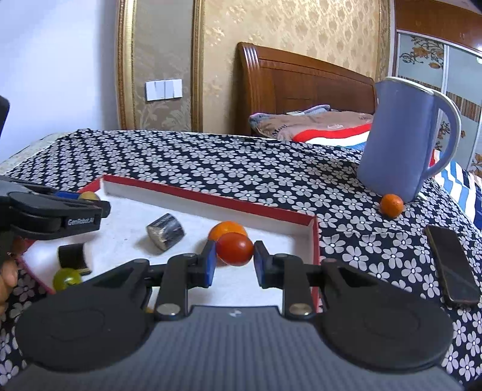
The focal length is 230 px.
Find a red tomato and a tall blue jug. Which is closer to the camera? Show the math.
Red tomato: at (233, 246), depth ≈ 13.7 cm
Tall blue jug: at (400, 143), depth ≈ 32.9 cm
Compare the depths: 13.7 < 32.9
Closer to the camera: red tomato
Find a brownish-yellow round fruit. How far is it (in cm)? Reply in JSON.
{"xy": [390, 204], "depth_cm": 30.5}
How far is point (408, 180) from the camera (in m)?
0.339
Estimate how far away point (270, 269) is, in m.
0.099
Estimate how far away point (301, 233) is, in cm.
26.1
